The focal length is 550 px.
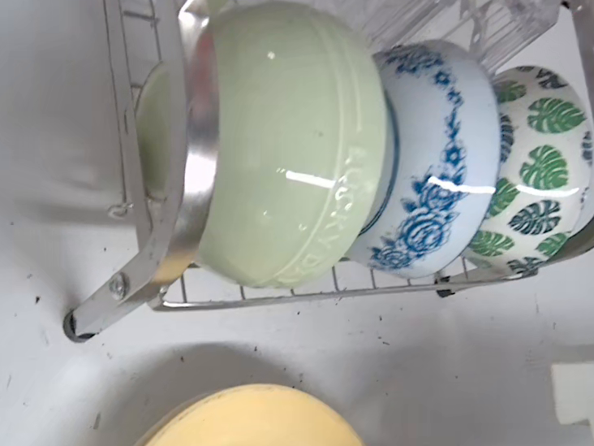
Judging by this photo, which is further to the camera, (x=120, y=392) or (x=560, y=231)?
(x=560, y=231)

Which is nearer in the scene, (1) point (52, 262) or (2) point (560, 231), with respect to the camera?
(1) point (52, 262)

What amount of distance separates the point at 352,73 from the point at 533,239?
0.18m

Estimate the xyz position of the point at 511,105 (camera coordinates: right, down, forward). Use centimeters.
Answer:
(11.8, -5.8, 33.1)

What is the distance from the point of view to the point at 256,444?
297 mm

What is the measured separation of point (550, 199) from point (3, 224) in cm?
29.0

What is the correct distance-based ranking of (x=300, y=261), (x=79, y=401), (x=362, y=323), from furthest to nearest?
(x=362, y=323), (x=79, y=401), (x=300, y=261)

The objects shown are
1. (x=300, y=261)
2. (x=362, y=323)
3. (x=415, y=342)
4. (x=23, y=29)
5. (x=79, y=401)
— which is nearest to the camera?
(x=300, y=261)

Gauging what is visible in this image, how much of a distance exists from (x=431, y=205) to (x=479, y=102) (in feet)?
0.15

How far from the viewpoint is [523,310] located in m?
0.55

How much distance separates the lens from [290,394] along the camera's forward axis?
0.29 meters

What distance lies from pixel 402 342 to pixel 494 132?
200 millimetres

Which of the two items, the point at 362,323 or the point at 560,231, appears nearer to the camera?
the point at 560,231

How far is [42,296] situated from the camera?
10.28 inches

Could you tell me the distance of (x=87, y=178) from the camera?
29.5 centimetres

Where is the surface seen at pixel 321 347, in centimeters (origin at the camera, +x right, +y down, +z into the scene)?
(1.5, 8.0, 36.8)

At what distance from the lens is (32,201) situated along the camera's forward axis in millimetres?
272

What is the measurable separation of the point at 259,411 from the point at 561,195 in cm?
20.0

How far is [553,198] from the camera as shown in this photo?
32.2cm

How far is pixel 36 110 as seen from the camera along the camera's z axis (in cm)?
28.8

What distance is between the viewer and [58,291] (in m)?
0.27

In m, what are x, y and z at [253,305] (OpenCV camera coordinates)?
(-0.028, 0.050, 0.340)

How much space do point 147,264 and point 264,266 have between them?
0.05 meters
